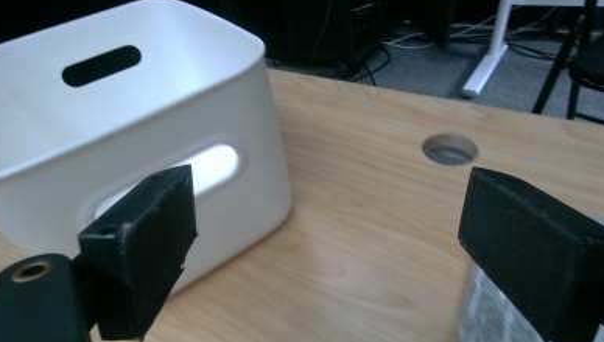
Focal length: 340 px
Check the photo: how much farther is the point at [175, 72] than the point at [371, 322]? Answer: 173 millimeters, approximately.
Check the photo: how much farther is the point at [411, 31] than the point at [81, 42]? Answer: 1644 millimeters, approximately.
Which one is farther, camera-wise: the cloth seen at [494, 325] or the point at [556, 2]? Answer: The farther one is the point at [556, 2].
